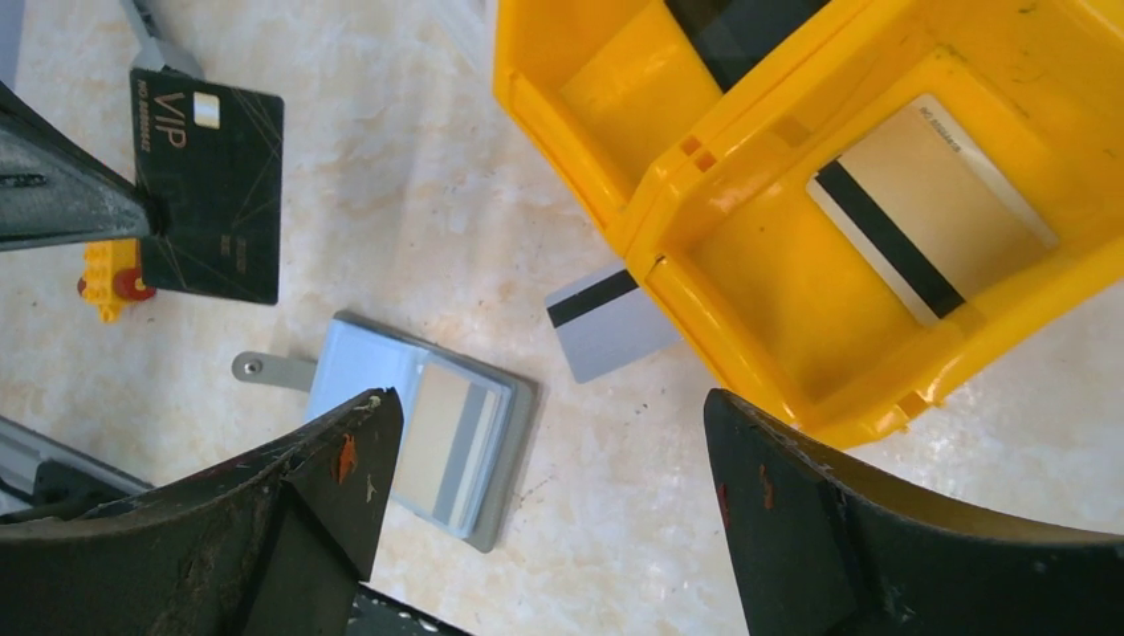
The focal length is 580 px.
Where along the depth axis is the black credit card, counting from the camera? In cm, please. Answer in JSON. -> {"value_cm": 21.2}
length the black credit card please
In cm, please. Answer in JSON. -> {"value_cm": 8.2}
What's the camera's distance to the small yellow toy seen at (110, 285)? In cm, please. Answer in JSON. -> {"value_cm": 44.7}
The black credit card less wide than 9.9 cm? Answer in JSON. -> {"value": true}
